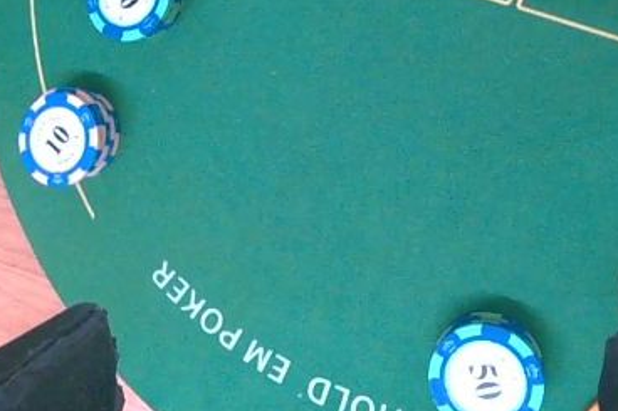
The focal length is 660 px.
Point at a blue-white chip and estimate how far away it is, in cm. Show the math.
Location: (484, 374)
Endpoints: (429, 375), (543, 375)
Span in pixels = 543 − 429 = 114 px
Real span ≈ 3.9 cm
Distance from the camera = focal length × real span ÷ span in pixels = 660 × 3.9 ÷ 114 = 22.6 cm
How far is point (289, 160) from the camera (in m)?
0.267
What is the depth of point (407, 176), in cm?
25.4
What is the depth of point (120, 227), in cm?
28.7
